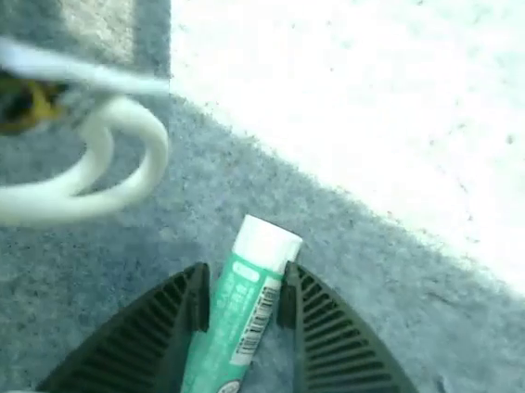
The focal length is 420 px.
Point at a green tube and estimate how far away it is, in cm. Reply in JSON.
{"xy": [242, 332], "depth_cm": 12.9}
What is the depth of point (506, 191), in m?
0.130
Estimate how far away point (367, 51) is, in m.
0.142
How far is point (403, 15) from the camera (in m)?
0.141
